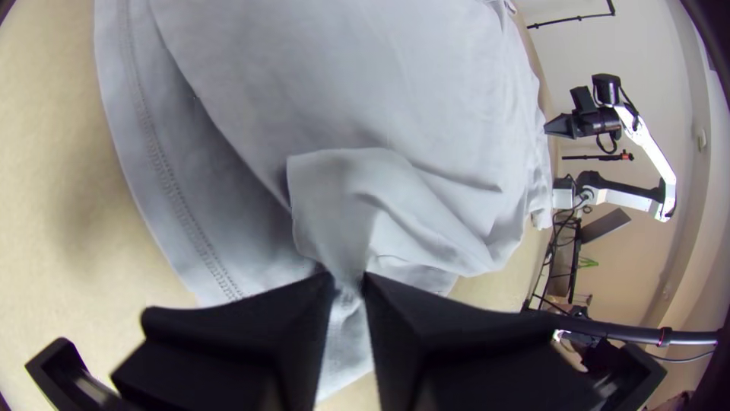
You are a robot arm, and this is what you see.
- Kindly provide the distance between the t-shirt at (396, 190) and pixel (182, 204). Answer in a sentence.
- The segment joining the t-shirt at (396, 190) and pixel (182, 204) has a length of 10.4 centimeters.
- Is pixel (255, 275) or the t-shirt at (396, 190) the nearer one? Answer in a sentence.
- Of pixel (255, 275) and the t-shirt at (396, 190), the lower depth value goes to pixel (255, 275).
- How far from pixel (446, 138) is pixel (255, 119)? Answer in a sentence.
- As the crow flies, pixel (255, 119) to pixel (446, 138) is 14.5 centimeters.
